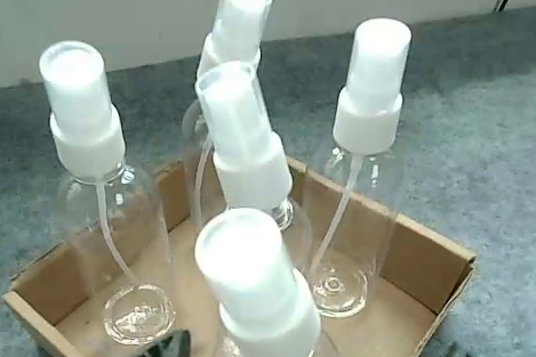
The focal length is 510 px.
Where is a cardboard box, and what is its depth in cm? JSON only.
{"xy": [425, 273], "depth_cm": 25.5}
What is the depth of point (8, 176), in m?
0.34
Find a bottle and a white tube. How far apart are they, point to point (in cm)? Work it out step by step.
Bottle: pixel (352, 233), depth: about 22.9 cm
White tube: pixel (357, 159), depth: about 20.3 cm
Gap across the image: about 2.9 cm
Depth gap = 22.9 - 20.3 = 2.6 cm
Distance = sqrt(gap across the image^2 + depth gap^2) = sqrt(2.9^2 + 2.6^2) = 3.9 cm
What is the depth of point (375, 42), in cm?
17.2
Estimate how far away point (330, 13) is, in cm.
43.5
